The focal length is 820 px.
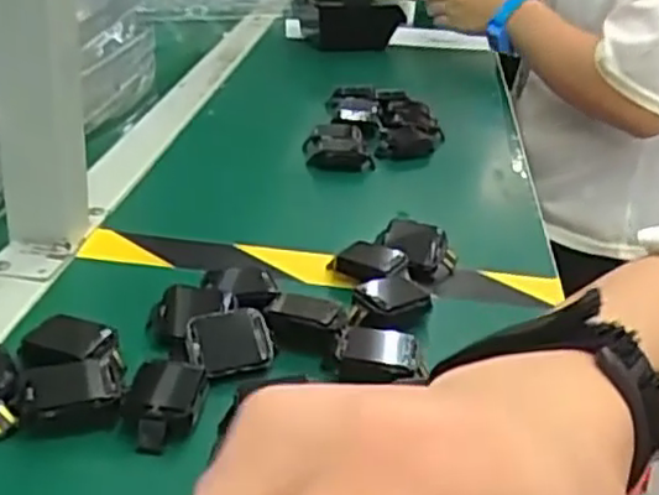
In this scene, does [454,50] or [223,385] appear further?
[454,50]

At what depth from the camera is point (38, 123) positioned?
48.3 centimetres

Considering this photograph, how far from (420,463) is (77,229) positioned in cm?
45.6

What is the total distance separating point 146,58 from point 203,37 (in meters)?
0.41

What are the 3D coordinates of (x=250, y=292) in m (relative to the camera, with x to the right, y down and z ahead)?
(-0.043, 0.025, 0.446)

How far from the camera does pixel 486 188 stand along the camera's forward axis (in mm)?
970

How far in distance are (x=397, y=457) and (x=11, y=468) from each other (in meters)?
0.28

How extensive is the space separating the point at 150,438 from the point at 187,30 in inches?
33.58

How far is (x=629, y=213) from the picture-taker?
0.92 m

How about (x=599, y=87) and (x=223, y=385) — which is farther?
(x=599, y=87)

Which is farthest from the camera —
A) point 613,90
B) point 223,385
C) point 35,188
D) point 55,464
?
point 613,90

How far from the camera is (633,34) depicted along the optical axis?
79.9cm

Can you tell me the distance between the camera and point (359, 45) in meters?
1.07

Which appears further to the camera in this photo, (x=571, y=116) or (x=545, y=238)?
(x=545, y=238)

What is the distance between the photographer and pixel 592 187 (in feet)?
3.08

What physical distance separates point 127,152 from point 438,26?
52.0 cm

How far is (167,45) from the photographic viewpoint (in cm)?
113.7

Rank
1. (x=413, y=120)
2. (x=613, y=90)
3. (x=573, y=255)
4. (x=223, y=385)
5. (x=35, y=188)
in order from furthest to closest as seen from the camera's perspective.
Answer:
(x=573, y=255)
(x=613, y=90)
(x=413, y=120)
(x=35, y=188)
(x=223, y=385)

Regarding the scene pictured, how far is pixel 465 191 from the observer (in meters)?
0.97

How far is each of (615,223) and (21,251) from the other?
0.69 meters

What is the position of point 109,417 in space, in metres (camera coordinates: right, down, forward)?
(-0.097, 0.075, 0.363)

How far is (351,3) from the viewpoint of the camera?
1.00 m

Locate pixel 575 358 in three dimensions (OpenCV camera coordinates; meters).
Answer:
(0.060, 0.027, 0.200)
